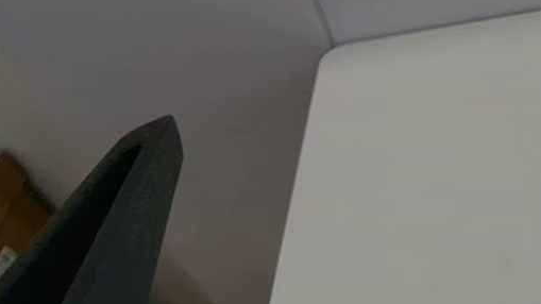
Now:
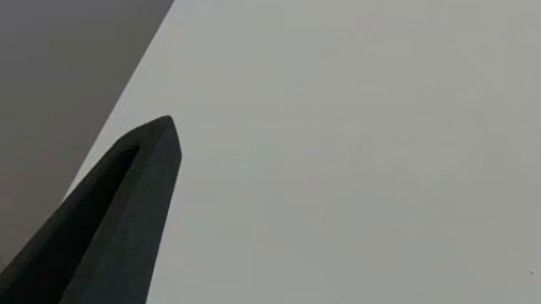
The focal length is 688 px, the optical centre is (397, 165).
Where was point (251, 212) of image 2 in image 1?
out of view
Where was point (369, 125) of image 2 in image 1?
[508, 206]
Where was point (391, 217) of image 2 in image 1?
out of view
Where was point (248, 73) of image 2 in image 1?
[393, 158]
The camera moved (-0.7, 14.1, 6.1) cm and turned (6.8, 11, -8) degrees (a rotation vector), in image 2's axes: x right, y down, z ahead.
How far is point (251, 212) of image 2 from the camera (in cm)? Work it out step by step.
Same point in image 1: out of view, so can't triangulate
Estimated depth ≈ 46.1 cm
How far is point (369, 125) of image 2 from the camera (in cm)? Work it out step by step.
Same point in image 1: (508, 206)
Lens distortion: small
Without the rotation = (508, 206) rotated by (-6.8, -11, 8) degrees = (363, 294)
Disparity in y = 294 - 125 = 169 px
Pixels from centre = 294 - 165 = 129 px
Depth = (focal length × move down - pixels from centre × move ahead) / disparity = (688 × 14.1 - 129 × 6.1) / 169 = (9700.8 - 786.9) / 169 = 8913.9 / 169 = 52.7 cm
